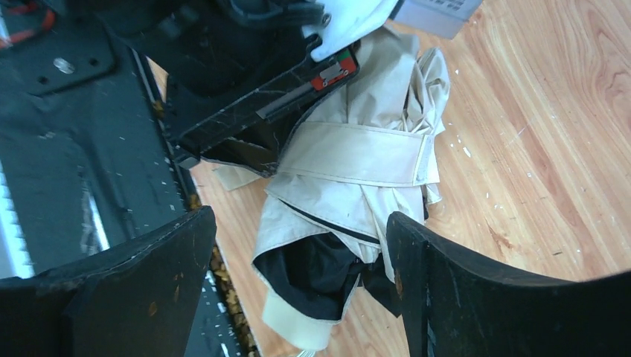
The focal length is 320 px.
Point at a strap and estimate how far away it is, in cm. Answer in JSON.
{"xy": [342, 152], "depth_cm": 17.2}
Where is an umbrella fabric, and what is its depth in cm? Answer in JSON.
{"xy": [358, 174], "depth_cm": 16.8}
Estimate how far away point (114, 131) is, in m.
0.250
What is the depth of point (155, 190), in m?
0.246
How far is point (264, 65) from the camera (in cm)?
13.2
